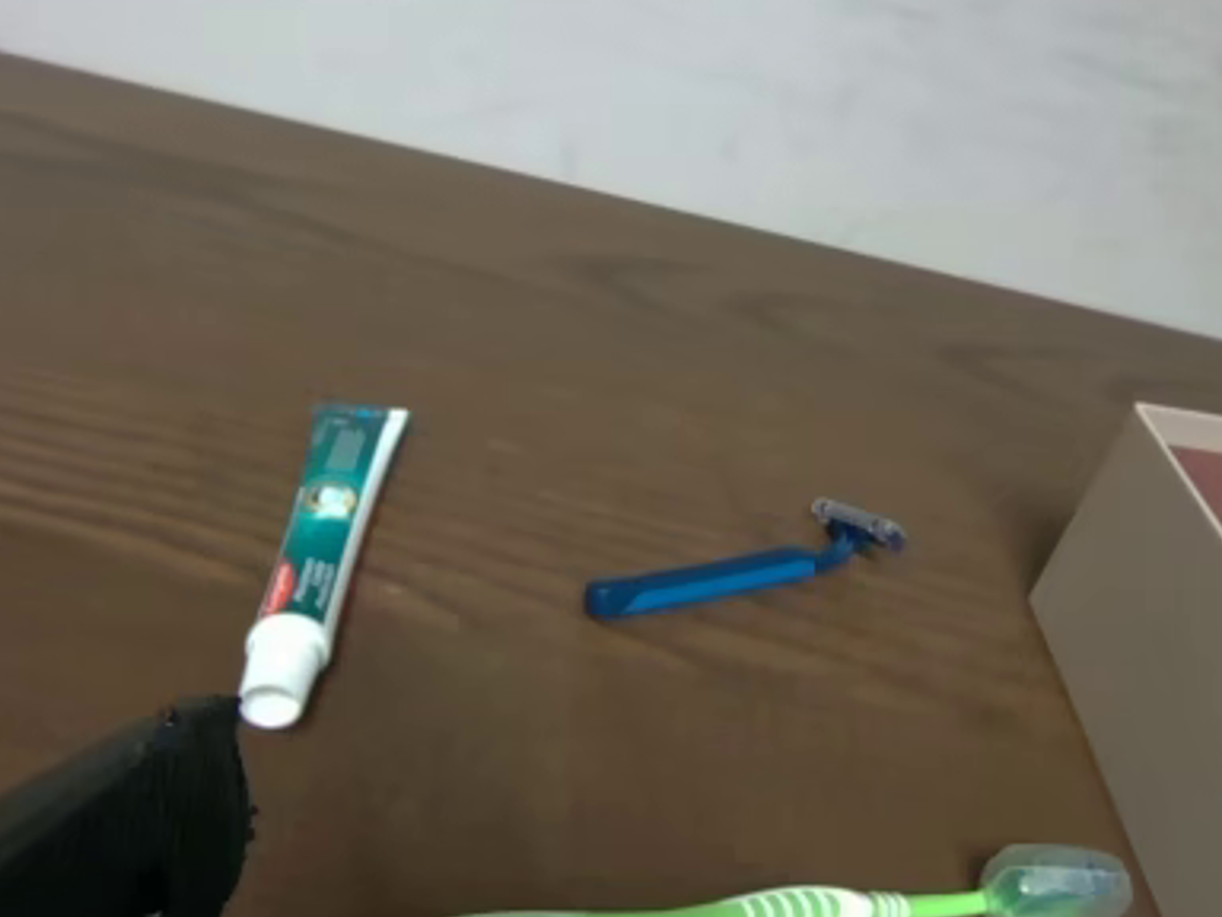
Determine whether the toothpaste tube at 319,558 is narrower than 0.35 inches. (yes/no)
No
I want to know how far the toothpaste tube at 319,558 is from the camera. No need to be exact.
30 centimeters
